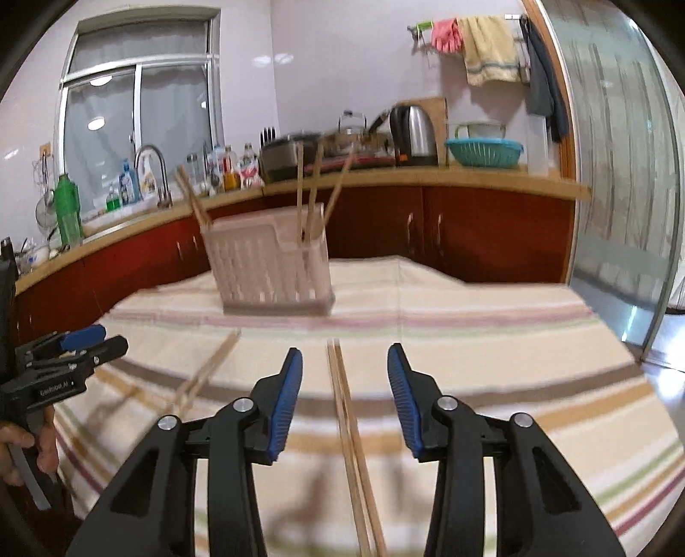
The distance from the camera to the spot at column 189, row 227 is 82.8 centimeters.
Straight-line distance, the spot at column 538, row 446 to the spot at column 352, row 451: 15.9 centimeters.
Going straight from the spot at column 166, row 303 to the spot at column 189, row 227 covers 47.1 centimeters.
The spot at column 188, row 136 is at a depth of 127.1 centimeters.
